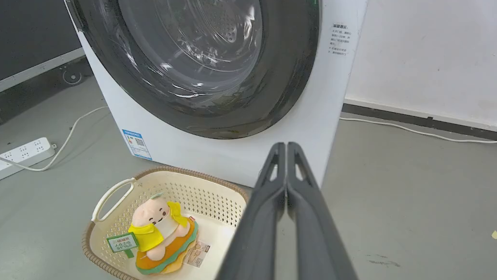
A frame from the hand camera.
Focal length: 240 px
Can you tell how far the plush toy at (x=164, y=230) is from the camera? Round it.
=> I'd estimate 19 in.
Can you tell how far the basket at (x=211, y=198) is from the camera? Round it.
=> I'd estimate 23 in.
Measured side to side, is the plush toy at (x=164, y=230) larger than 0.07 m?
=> Yep
